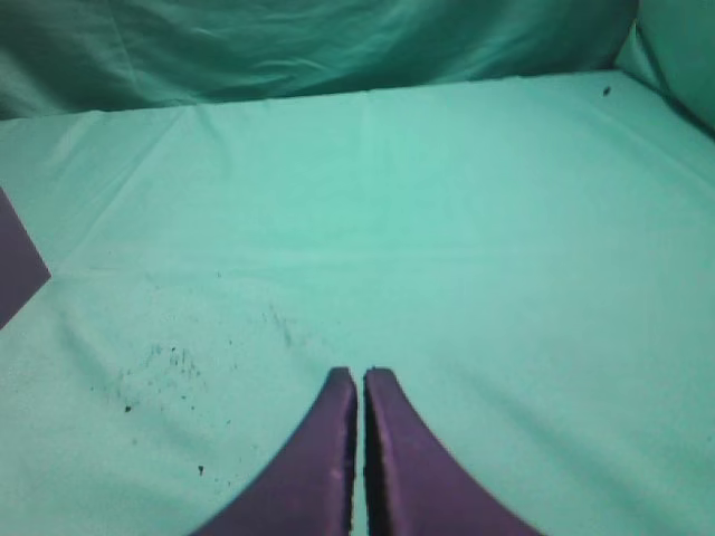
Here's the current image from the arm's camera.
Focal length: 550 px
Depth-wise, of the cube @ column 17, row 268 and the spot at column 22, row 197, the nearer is the cube @ column 17, row 268.
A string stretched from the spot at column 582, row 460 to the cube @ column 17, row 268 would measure 15 in.
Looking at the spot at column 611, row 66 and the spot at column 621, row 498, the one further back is the spot at column 611, row 66.
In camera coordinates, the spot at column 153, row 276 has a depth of 16 in.
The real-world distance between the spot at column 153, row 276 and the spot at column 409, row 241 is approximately 8 in.
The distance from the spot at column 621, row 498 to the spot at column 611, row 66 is 22 in.
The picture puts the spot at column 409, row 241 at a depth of 16 in.
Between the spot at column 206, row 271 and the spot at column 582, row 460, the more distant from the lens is the spot at column 206, row 271.
